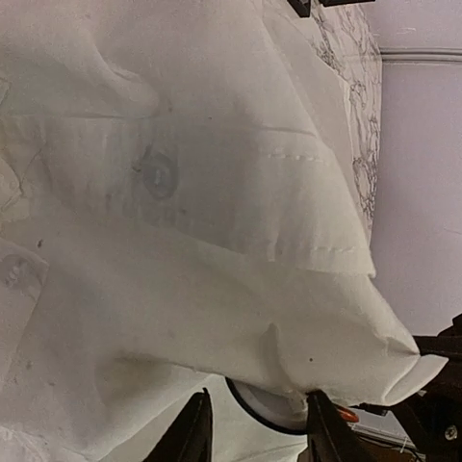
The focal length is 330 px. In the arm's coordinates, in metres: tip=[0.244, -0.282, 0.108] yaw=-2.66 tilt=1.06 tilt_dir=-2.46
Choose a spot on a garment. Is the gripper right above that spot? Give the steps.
Garment: pixel (106, 297)
Where the gripper would land: (104, 334)
Gap right in the image ~ 0.005 m
Gap up in the image ~ 0.016 m
Image right, in the arm's axes = (cos(yaw), sin(yaw)) = (cos(-2.66), sin(-2.66)) = (-0.886, -0.463)
Image up, in the arm's axes = (-sin(yaw), cos(yaw)) = (0.463, -0.886)
Move = gap right * image right + gap up * image up = 0.005 * (-0.886, -0.463) + 0.016 * (0.463, -0.886) = (0.003, -0.016) m
Goal = tip + move = (0.244, -0.282) + (0.003, -0.016) = (0.247, -0.298) m
Distance to move = sqrt(0.003**2 + (-0.016)**2) = 0.016 m
Lined up (within 0.02 m)? 0.016 < 0.02, so yes
